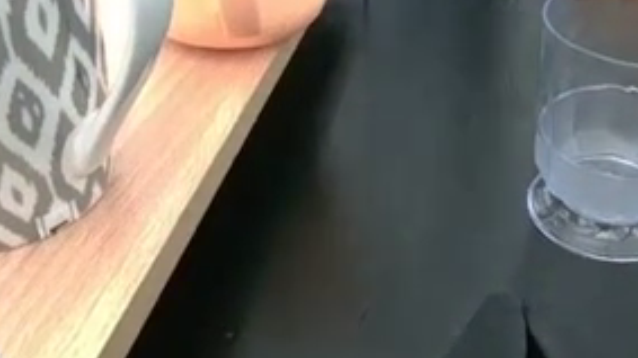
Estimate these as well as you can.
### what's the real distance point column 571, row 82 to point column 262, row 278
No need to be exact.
129 mm.

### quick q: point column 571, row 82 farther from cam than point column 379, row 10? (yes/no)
No.

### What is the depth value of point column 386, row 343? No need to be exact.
237 mm.

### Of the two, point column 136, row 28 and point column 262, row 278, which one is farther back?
Point column 262, row 278.

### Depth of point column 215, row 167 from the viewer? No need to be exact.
259 mm.

